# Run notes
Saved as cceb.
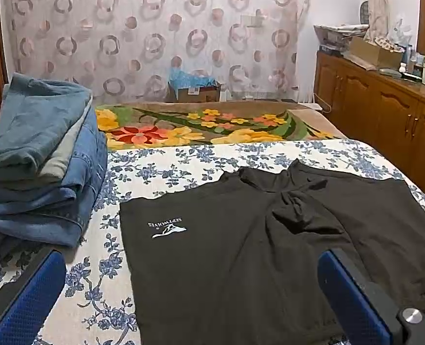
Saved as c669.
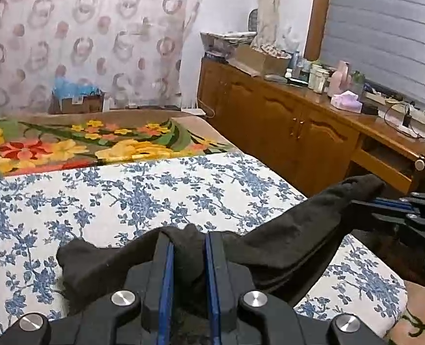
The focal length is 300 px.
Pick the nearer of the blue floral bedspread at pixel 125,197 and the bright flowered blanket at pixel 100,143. The blue floral bedspread
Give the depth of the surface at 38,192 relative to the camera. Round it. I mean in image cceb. 0.3 metres
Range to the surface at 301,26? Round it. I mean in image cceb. 2.0 metres
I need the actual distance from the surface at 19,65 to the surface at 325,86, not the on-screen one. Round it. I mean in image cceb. 2.3 metres
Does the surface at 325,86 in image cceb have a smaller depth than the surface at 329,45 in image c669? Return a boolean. False
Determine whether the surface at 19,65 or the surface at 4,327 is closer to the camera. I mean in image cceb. The surface at 4,327
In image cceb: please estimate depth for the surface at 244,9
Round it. 1.9 metres
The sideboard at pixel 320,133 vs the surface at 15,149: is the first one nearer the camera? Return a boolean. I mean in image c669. False
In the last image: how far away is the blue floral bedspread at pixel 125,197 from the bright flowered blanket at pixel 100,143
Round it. 0.8 metres
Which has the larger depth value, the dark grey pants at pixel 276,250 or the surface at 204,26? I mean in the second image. The surface at 204,26
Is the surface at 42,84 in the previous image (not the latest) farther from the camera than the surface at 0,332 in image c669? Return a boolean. True
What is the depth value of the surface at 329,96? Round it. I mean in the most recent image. 1.7 metres
